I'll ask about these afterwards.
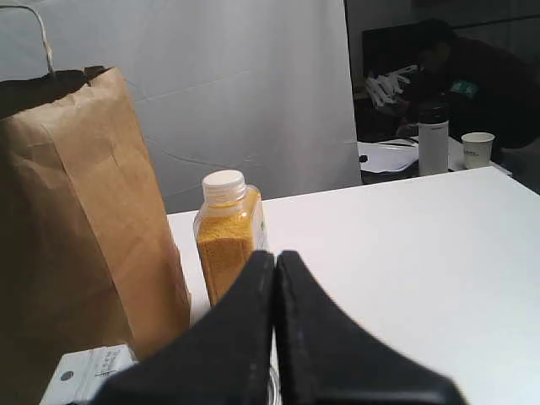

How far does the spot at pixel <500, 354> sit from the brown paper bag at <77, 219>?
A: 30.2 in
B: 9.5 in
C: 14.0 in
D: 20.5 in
C
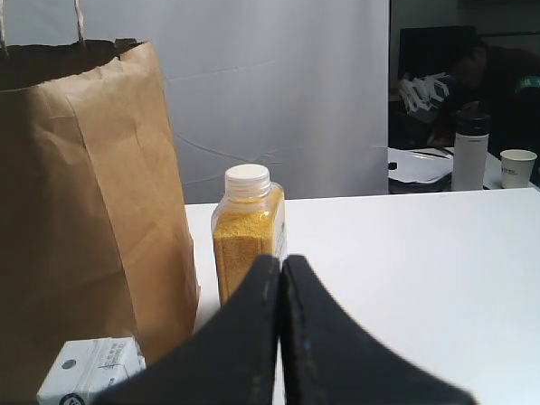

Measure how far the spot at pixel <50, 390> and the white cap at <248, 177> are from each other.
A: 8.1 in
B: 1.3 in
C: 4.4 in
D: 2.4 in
A
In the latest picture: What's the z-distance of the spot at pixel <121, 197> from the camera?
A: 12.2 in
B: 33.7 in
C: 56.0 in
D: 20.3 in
A
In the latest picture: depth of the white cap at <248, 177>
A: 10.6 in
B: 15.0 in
B
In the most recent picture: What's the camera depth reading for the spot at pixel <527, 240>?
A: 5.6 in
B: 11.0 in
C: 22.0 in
C
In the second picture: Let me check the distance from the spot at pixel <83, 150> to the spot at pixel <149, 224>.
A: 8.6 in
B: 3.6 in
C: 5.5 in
B
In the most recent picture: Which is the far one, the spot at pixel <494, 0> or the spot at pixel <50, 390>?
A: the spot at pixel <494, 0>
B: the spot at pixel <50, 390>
A
